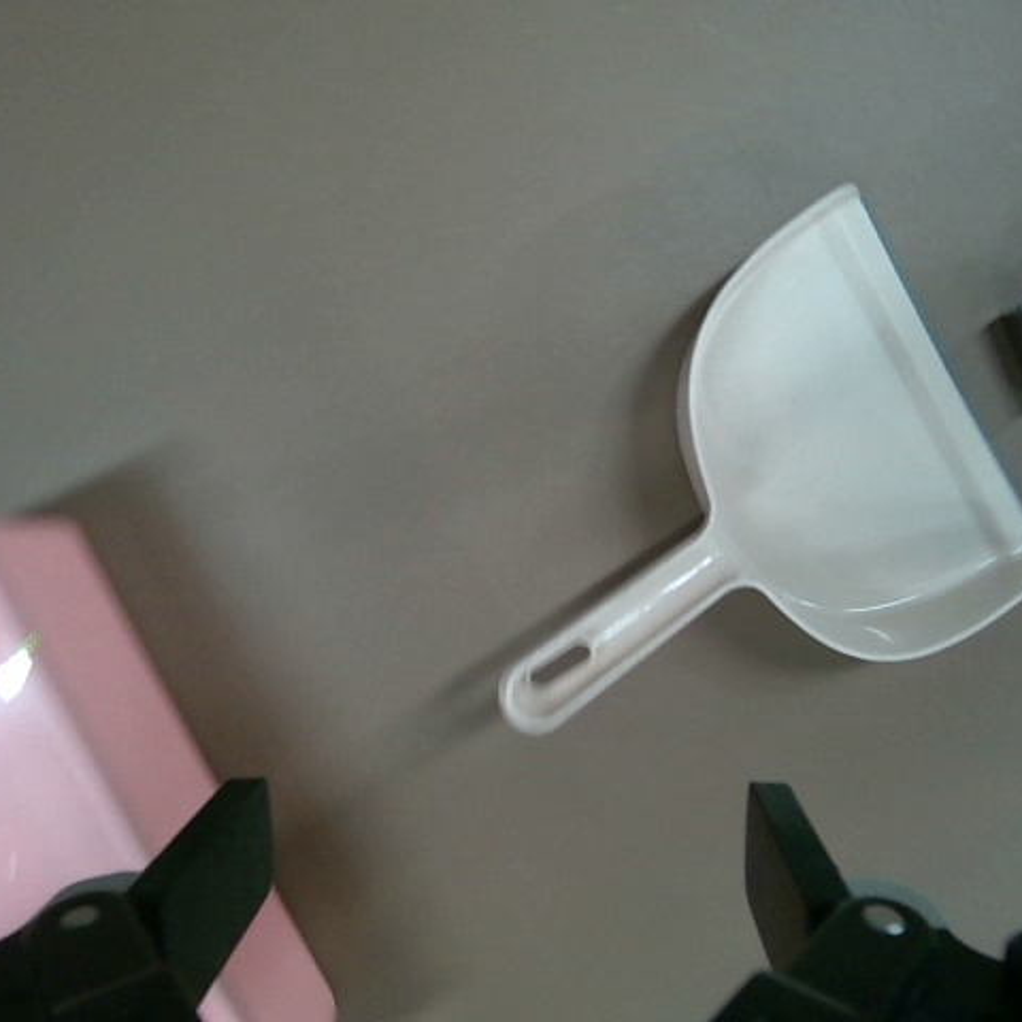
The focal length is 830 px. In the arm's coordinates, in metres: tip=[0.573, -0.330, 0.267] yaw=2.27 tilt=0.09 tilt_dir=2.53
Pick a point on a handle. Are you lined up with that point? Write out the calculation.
Handle: pixel (546, 686)
Going straight down, the gripper lands at: (494, 607)
Gap right in the picture ≈ 0.022 m
Gap up in the picture ≈ -0.026 m
Picture right, in the arm's axes = (cos(yaw), sin(yaw)) = (cos(2.27), sin(2.27)) = (-0.644, 0.765)
Picture up, in the arm's axes = (-sin(yaw), cos(yaw)) = (-0.765, -0.644)
Move = gap right × picture right + gap up × picture up = 0.022 × (-0.644, 0.765) + (-0.026) × (-0.765, -0.644) = (0.006, 0.034) m
New position = tip + move = (0.573, -0.330) + (0.006, 0.034) = (0.579, -0.296) m
Length of the move = √(0.006² + 0.034²) = 0.035 m
Lined up (within 0.02 m)? 0.035 ≥ 0.02, so no
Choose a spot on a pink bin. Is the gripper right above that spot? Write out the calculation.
Pink bin: pixel (39, 767)
Going straight down, the gripper lands at: (494, 607)
Gap right in the picture ≈ -0.233 m
Gap up in the picture ≈ -0.074 m
Picture right, in the arm's axes = (cos(yaw), sin(yaw)) = (cos(2.27), sin(2.27)) = (-0.644, 0.765)
Picture up, in the arm's axes = (-sin(yaw), cos(yaw)) = (-0.765, -0.644)
Move = gap right × picture right + gap up × picture up = -0.233 × (-0.644, 0.765) + (-0.074) × (-0.765, -0.644) = (0.207, -0.131) m
New position = tip + move = (0.573, -0.330) + (0.207, -0.131) = (0.780, -0.461) m
Length of the move = √(0.207² + (-0.131)²) = 0.245 m
Lined up (within 0.02 m)? 0.245 ≥ 0.02, so no
